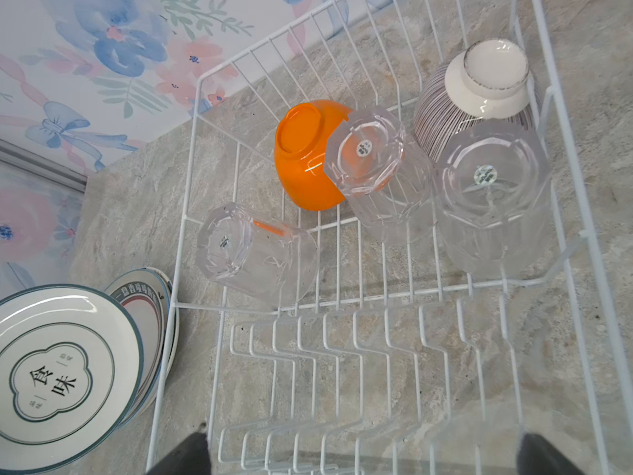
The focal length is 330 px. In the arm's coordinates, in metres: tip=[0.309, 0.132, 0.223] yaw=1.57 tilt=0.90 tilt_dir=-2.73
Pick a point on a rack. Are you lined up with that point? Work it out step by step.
Rack: pixel (365, 434)
Spot straight below the gripper: (475, 408)
Error right in the picture ≈ -0.098 m
Error up in the picture ≈ -0.022 m
Picture right, in the arm's axes = (cos(yaw), sin(yaw)) = (cos(1.57), sin(1.57)) = (0.001, 1.000)
Picture up, in the arm's axes = (-sin(yaw), cos(yaw)) = (-1.000, 0.001)
Move = error right × picture right + error up × picture up = -0.098 × (0.001, 1.000) + (-0.022) × (-1.000, 0.001) = (0.022, -0.098) m
New position = tip + move = (0.309, 0.132) + (0.022, -0.098) = (0.331, 0.034) m
Distance to move = √(0.022² + (-0.098)²) = 0.100 m
Lined up (within 0.02 m)? 0.100 ≥ 0.02, so no
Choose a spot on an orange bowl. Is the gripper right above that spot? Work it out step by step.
Orange bowl: pixel (306, 129)
Spot straight below the gripper: (475, 408)
Error right in the picture ≈ -0.121 m
Error up in the picture ≈ 0.243 m
Picture right, in the arm's axes = (cos(yaw), sin(yaw)) = (cos(1.57), sin(1.57)) = (0.001, 1.000)
Picture up, in the arm's axes = (-sin(yaw), cos(yaw)) = (-1.000, 0.001)
Move = error right × picture right + error up × picture up = -0.121 × (0.001, 1.000) + 0.243 × (-1.000, 0.001) = (-0.243, -0.121) m
New position = tip + move = (0.309, 0.132) + (-0.243, -0.121) = (0.066, 0.011) m
Distance to move = √((-0.243)² + (-0.121)²) = 0.271 m
Lined up (within 0.02 m)? 0.271 ≥ 0.02, so no
